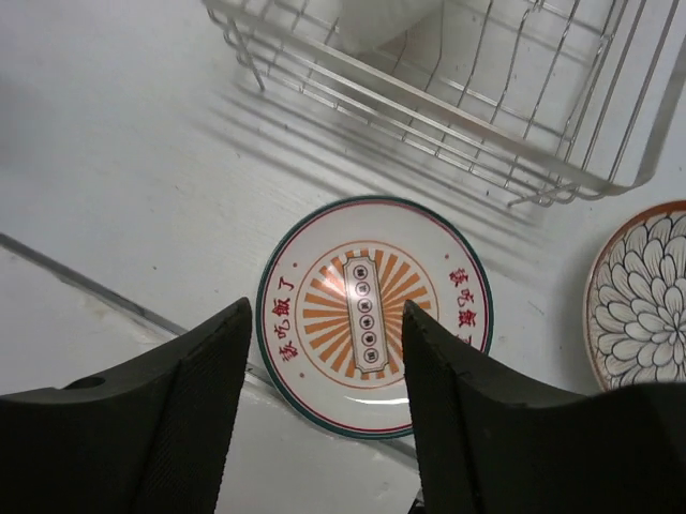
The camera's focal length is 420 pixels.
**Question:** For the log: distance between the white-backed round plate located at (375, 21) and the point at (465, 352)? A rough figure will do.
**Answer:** ~9 inches

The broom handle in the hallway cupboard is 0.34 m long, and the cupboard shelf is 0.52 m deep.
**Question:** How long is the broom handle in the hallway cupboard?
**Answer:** 0.34 m

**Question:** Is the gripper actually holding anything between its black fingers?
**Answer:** No, the fingers look open and empty

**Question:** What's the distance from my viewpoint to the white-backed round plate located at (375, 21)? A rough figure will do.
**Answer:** ~10 inches

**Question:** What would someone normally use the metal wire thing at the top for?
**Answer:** Holding or drying dishes

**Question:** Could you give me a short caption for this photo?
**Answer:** Gripper above patterned plates near a wire rack

